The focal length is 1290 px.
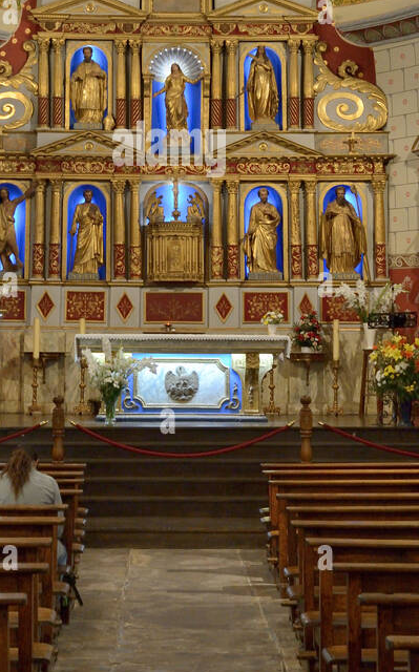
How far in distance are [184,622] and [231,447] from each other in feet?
15.7

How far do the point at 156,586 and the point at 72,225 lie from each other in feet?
36.0

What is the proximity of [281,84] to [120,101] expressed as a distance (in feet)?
8.79

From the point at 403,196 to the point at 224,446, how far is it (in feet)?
24.7

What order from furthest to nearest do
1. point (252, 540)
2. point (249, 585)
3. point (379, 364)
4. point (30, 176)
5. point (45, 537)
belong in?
1. point (30, 176)
2. point (379, 364)
3. point (252, 540)
4. point (249, 585)
5. point (45, 537)

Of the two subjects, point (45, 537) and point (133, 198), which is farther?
point (133, 198)

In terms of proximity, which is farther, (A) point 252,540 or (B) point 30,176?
(B) point 30,176

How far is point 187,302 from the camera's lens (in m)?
20.4

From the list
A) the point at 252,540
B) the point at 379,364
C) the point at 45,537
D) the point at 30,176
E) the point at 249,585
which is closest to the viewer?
the point at 45,537

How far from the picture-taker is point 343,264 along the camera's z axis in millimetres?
20494

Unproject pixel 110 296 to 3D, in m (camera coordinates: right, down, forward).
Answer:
(-1.56, -0.62, 20.35)

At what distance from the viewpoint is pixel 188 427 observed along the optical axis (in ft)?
51.7

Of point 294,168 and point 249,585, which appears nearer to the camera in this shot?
point 249,585

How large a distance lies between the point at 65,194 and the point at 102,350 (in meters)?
3.08

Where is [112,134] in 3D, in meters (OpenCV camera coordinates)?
(-1.56, -3.24, 20.62)

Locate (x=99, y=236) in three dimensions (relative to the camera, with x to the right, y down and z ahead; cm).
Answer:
(-176, -158, 2053)

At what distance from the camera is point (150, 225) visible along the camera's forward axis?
20410mm

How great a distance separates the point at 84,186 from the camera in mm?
20682

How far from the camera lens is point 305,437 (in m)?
13.2

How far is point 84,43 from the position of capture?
20.9 meters

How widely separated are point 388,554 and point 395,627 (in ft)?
5.20

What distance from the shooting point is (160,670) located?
7.59 m

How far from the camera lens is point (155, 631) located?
870cm
